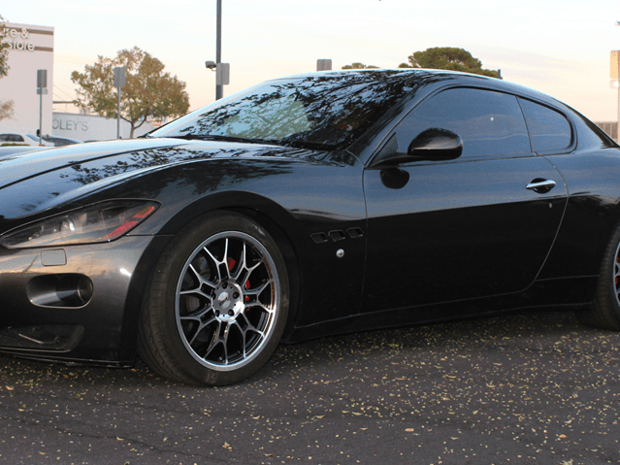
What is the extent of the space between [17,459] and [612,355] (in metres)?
3.04

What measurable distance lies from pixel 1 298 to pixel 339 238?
141 centimetres

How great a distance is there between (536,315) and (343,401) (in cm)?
255

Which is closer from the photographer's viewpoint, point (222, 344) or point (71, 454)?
point (71, 454)

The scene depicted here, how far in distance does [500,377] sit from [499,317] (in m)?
1.51

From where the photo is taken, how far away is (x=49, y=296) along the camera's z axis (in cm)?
318

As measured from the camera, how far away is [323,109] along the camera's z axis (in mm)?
4367

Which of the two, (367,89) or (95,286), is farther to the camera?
(367,89)

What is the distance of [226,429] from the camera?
3.05 meters

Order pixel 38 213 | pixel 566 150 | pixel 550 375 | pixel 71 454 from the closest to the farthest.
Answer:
pixel 71 454, pixel 38 213, pixel 550 375, pixel 566 150

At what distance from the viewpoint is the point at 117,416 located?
123 inches

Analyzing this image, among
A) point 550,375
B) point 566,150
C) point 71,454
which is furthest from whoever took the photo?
point 566,150

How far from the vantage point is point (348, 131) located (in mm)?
4126

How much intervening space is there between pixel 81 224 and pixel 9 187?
0.51m

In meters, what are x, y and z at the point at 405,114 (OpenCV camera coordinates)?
(0.46, -0.57, 4.23)

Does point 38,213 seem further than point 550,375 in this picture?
No

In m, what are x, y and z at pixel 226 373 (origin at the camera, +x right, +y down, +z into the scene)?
(-0.33, 0.56, 3.53)

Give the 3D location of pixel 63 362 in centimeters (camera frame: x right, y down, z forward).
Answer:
(-91, 48, 325)

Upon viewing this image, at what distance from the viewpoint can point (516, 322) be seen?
5.31 metres

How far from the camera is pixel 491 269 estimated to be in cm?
439

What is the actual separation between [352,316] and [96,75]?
64137 millimetres

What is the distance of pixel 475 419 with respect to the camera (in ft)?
10.9

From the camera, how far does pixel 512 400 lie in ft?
11.8
